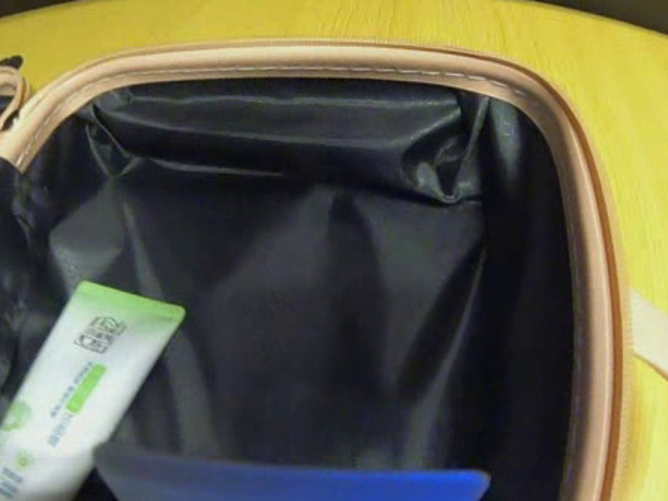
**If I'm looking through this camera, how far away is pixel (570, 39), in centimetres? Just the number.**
29.2

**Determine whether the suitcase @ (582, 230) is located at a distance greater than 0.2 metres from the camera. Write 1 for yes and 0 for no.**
0

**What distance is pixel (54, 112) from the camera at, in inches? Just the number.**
7.7

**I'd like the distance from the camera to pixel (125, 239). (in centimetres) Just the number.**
21.0

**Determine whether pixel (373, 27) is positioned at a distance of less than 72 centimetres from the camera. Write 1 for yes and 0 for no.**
1

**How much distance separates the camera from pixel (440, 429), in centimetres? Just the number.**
15.3

